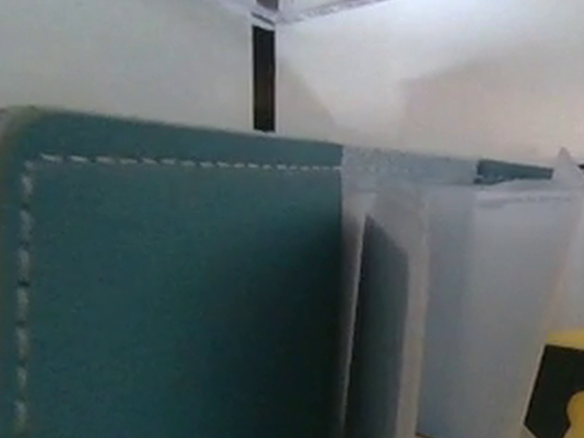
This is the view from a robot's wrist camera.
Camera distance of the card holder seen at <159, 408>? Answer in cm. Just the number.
8.7
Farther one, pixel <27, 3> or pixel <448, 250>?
pixel <448, 250>
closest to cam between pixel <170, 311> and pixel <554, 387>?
pixel <170, 311>
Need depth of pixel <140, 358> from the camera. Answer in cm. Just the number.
8.6
